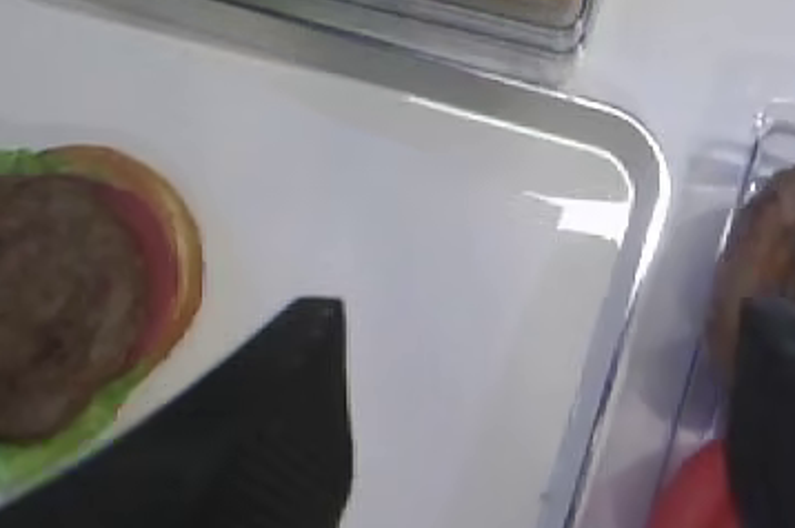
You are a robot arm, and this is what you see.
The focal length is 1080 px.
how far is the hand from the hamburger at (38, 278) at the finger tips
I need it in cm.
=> Approximately 29.4 cm
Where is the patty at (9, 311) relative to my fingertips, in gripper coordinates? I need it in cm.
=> Left 17.6 cm, down 11.3 cm and forward 21.4 cm
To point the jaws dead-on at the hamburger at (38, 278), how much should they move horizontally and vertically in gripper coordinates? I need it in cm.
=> Left 16.7 cm and down 10.3 cm
